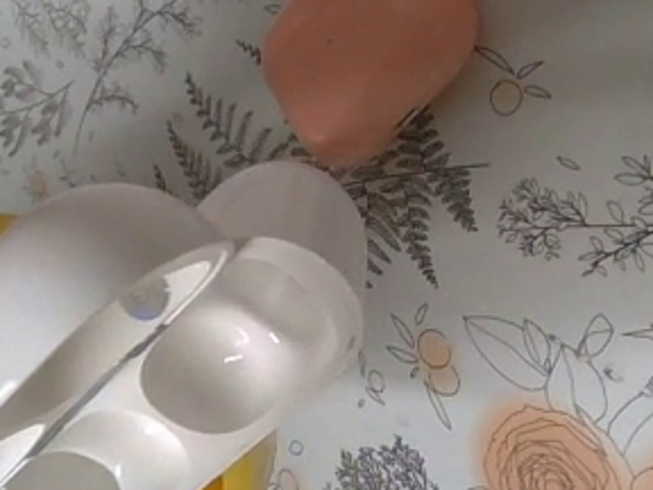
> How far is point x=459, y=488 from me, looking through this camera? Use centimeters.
22.6 cm
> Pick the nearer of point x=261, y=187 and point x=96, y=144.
point x=261, y=187
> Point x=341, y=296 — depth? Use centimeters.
9.6 cm
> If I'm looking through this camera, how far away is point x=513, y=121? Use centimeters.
19.7 cm
